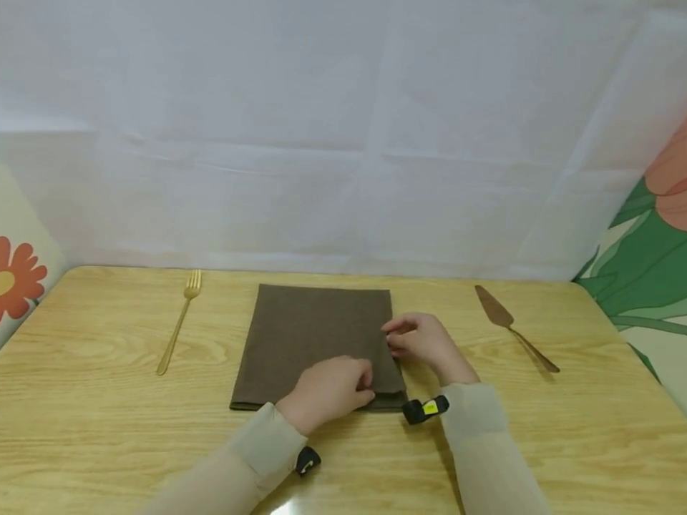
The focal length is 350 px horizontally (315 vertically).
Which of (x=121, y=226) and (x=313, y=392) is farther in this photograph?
(x=121, y=226)

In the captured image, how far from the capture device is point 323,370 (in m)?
0.426

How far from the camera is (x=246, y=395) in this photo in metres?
0.469

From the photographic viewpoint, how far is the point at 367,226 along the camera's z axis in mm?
606

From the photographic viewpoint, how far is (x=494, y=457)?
1.237 ft

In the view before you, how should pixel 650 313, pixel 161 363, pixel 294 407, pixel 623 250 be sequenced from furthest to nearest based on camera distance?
pixel 623 250 > pixel 650 313 > pixel 161 363 > pixel 294 407

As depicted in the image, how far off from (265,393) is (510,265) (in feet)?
1.722

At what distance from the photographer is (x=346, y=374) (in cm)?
41.9

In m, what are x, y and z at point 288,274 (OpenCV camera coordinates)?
(-0.106, 0.037, 0.675)

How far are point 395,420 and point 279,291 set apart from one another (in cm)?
29.2

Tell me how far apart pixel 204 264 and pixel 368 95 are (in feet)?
1.399

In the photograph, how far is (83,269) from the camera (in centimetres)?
63.0

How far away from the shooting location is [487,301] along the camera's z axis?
664mm

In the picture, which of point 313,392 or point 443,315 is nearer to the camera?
point 313,392

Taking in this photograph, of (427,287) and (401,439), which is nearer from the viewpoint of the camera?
(401,439)

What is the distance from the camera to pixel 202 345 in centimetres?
53.7

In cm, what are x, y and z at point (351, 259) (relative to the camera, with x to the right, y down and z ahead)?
(1.5, 0.5, 65.8)

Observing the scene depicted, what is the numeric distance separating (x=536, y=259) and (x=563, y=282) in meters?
0.100

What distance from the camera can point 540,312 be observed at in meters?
0.658

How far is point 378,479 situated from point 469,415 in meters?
0.143

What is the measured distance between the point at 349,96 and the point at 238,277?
15.51 inches

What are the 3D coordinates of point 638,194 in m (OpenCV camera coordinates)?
(0.522, -0.122, 0.607)

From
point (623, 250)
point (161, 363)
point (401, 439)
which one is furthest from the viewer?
point (623, 250)
